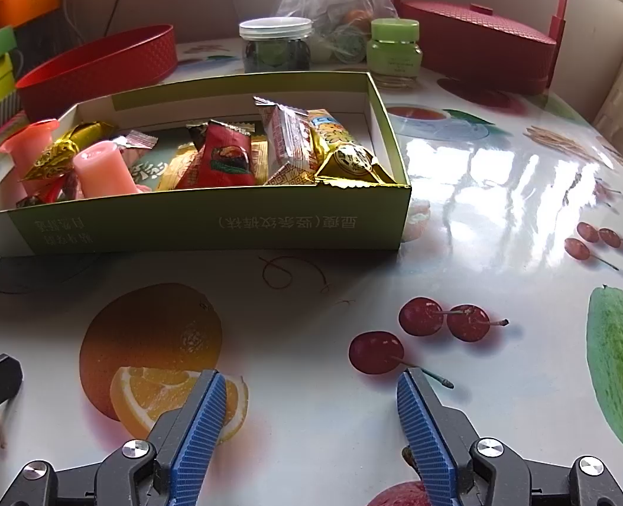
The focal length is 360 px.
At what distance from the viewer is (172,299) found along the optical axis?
0.15m

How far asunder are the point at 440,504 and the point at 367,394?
5.8 centimetres

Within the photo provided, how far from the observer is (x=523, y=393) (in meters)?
0.12

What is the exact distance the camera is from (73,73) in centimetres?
27.9

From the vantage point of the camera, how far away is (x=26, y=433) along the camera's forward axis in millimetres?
103

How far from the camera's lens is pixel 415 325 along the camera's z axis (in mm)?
141

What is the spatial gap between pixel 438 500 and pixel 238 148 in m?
0.16

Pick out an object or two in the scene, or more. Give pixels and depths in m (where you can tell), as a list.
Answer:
- snacks [252,153]
- green box [204,227]: 0.159 m

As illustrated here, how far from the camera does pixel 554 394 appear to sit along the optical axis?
0.12 m

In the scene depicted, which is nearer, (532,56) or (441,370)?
(441,370)

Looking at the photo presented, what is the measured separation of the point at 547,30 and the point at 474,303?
63.5 cm

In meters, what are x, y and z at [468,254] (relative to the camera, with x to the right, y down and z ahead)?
(0.077, 0.000, 0.168)

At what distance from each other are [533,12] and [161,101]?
2.038 feet

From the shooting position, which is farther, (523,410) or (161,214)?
(161,214)

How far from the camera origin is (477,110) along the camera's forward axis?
0.979 feet

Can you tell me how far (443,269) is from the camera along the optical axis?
0.530ft

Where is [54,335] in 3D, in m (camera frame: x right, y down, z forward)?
(-0.121, 0.036, 0.137)

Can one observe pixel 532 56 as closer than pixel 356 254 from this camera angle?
No
